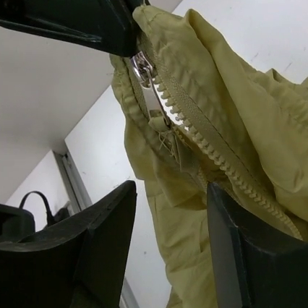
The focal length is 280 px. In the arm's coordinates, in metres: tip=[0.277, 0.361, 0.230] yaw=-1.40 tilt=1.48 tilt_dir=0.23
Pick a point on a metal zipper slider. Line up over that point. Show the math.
Metal zipper slider: at (144, 74)
Spot straight below the gripper: (288, 263)
Offset right in the picture ≈ 0.024 m (measured in the arm's xy plane; from this camera angle, the point appears left of the landing spot)
Offset up in the picture ≈ 0.022 m
Picture right, in the arm's axes = (cos(yaw), sin(yaw)) = (cos(-1.40), sin(-1.40)) = (0.170, -0.985)
Picture up, in the arm's axes = (-sin(yaw), cos(yaw)) = (0.985, 0.170)
Move = offset right * picture right + offset up * picture up = 0.024 * (0.170, -0.985) + 0.022 * (0.985, 0.170) = (0.026, -0.020) m
Target = tip + move = (0.277, 0.361) + (0.026, -0.020) = (0.303, 0.341) m
Distance to move = sqrt(0.026^2 + (-0.020)^2) = 0.033 m
Lined up before the move (within 0.02 m)? 0.033 >= 0.02, so no
